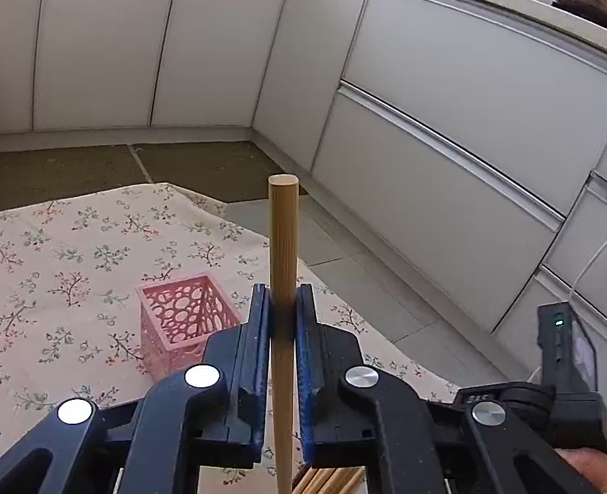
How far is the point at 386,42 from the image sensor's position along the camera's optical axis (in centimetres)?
94.9

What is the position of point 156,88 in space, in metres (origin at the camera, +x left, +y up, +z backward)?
(0.470, 0.498, -1.177)

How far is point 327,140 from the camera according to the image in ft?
3.917

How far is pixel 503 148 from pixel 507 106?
0.296ft

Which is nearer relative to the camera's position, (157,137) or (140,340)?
(140,340)

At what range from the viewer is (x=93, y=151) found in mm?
1171

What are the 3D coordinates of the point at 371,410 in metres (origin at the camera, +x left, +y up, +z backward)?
(-0.014, -0.033, -0.077)

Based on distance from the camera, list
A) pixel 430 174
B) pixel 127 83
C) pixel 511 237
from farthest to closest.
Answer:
1. pixel 127 83
2. pixel 430 174
3. pixel 511 237

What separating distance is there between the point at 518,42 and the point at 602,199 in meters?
0.357

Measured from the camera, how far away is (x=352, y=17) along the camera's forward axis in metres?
1.012

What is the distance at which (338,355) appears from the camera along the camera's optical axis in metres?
0.095

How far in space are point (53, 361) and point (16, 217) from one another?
24.7 cm

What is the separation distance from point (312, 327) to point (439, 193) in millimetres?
890

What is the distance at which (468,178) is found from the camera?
2.800ft

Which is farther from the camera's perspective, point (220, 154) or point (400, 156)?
point (220, 154)

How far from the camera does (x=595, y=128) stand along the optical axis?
1.973ft

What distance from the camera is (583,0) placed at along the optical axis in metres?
0.670
